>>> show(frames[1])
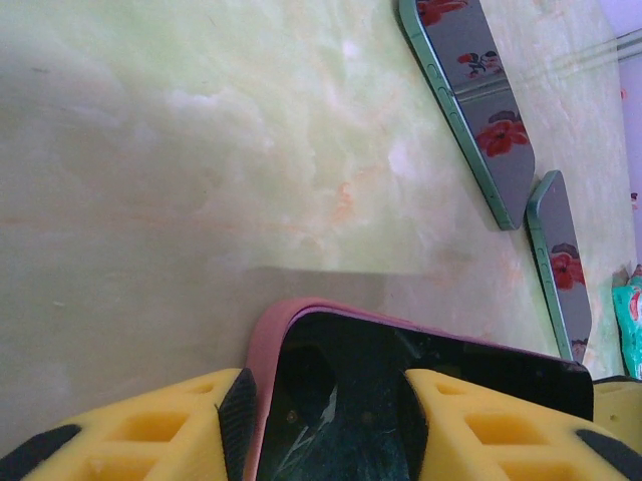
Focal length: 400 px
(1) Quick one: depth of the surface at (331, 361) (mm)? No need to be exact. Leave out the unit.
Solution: 106
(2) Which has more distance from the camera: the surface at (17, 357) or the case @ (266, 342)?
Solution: case @ (266, 342)
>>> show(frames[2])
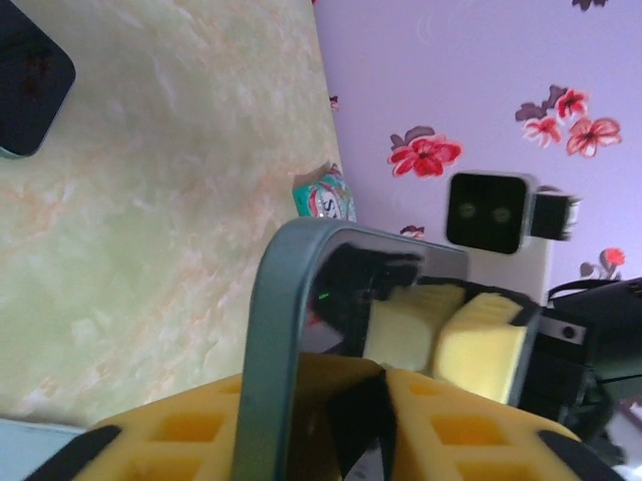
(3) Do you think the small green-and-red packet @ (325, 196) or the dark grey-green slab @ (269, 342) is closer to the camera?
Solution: dark grey-green slab
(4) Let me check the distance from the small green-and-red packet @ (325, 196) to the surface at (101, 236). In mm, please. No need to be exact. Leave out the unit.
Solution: 306
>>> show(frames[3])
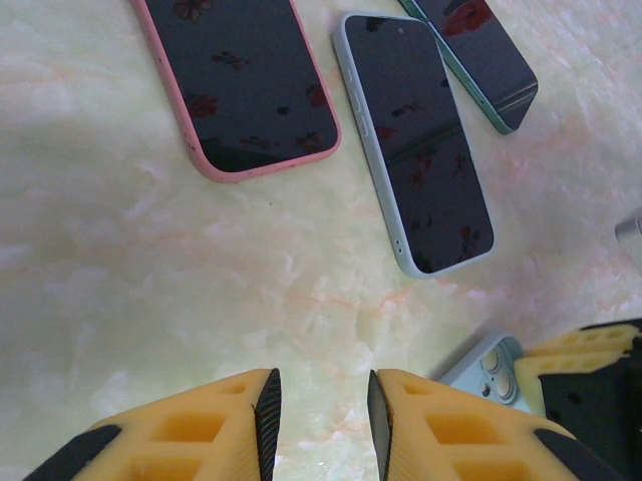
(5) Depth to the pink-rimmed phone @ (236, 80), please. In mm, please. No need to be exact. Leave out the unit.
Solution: 172
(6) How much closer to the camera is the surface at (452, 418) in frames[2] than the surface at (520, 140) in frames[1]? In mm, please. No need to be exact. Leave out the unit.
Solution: 172
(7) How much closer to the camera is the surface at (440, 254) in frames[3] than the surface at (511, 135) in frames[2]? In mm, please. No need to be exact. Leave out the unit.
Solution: 384
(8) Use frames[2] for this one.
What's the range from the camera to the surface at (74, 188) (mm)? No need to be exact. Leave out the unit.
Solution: 220
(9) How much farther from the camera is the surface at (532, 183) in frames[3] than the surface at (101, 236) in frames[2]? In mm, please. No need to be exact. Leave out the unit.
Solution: 55
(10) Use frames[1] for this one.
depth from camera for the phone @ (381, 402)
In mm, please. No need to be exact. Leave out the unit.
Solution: 116
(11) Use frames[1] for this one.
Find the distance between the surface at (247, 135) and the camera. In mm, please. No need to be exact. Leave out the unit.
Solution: 111
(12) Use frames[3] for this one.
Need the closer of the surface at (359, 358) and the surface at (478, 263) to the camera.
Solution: surface at (359, 358)
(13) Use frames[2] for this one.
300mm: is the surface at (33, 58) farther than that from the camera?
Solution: No
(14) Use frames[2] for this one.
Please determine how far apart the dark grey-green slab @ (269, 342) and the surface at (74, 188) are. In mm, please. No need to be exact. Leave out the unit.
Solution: 217
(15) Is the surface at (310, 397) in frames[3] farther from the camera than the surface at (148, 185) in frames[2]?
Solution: No
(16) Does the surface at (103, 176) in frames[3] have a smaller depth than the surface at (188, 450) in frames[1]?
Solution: No
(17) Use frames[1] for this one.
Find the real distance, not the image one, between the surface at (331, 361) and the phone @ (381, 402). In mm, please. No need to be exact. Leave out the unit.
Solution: 24
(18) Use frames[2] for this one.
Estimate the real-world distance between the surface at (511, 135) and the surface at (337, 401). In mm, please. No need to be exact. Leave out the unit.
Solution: 626
